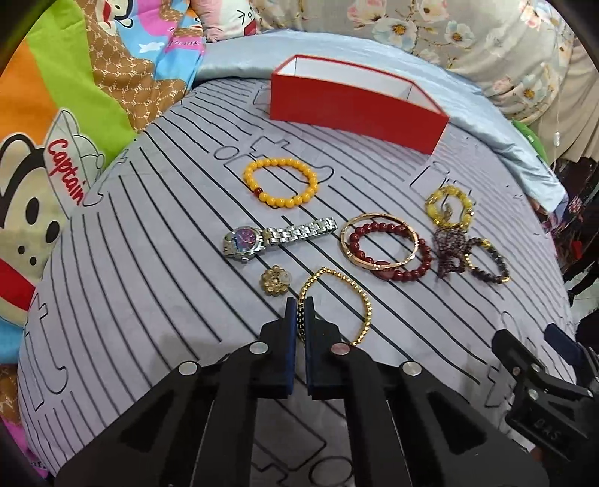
farther from viewpoint point <476, 362> vs point <483, 185> ... point <483, 185>
point <191, 331> camera distance ... 12.3 centimetres
point <476, 362> ↔ point <459, 187> distance ... 21.2 centimetres
point <148, 304> z-depth ... 12.7 centimetres
depth of point <459, 187> ... 23.7 centimetres
farther target (point <437, 365>, point <123, 187>) ... point <123, 187>
direct distance point <148, 304>–point <123, 187> ... 13.5 centimetres
